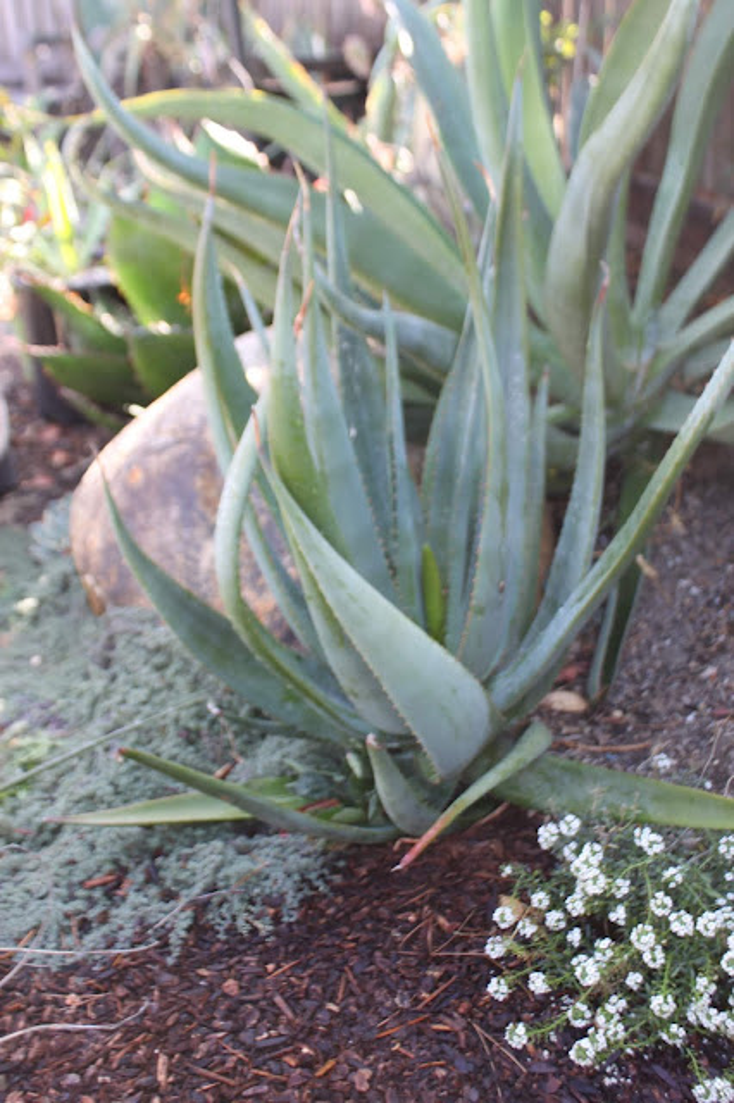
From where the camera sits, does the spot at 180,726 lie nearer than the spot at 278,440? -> no
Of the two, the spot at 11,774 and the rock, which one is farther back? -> That would be the rock.
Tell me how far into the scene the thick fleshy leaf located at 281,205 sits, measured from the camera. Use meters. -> Looks like 1.46 m.
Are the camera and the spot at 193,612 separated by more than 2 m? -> no
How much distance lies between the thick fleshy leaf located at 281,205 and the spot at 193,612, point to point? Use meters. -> Around 0.39 m.
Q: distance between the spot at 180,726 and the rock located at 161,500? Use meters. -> Estimated: 0.28 m.
